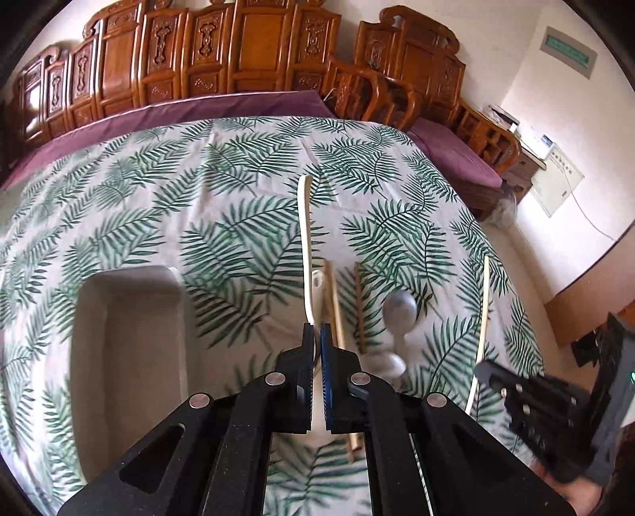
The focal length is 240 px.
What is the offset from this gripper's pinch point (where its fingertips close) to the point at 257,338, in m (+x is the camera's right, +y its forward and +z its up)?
(-0.057, 0.092, -0.030)

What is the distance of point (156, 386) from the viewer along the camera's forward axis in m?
0.172

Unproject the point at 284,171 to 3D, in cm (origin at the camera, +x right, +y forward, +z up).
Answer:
(-5.3, 36.9, 15.9)

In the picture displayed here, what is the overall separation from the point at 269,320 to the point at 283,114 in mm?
791

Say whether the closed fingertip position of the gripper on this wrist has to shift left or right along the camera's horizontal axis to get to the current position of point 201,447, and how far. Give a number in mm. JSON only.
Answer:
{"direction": "left", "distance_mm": 32}

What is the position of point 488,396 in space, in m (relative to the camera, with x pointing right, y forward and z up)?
(0.218, 0.223, -0.161)

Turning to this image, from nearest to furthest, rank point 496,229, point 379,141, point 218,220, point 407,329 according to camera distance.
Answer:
point 407,329
point 218,220
point 379,141
point 496,229

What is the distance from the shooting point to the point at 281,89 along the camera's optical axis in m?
0.903

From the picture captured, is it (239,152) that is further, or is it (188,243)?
(239,152)

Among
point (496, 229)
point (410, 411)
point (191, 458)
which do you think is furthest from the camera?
point (496, 229)

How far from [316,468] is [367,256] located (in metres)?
0.246

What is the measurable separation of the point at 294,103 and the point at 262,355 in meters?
0.967

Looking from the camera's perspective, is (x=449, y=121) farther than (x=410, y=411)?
Yes

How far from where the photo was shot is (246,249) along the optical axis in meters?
0.273

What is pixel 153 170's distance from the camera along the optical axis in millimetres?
323

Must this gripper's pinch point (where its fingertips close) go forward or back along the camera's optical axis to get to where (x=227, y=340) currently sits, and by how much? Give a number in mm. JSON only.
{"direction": "forward", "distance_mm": 84}

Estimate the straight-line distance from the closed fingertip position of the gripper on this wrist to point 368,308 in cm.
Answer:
14.4

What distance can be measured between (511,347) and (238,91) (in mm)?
1287

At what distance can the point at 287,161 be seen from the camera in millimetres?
386

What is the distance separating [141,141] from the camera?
1.212 feet

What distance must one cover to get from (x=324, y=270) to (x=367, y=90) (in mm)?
733

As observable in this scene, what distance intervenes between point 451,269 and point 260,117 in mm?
496

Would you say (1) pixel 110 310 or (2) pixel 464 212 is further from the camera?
(2) pixel 464 212

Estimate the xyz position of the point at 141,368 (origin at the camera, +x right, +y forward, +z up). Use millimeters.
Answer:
(-169, 176, -94)

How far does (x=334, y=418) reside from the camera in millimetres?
66

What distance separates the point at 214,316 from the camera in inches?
8.83

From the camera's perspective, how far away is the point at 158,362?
0.184 meters
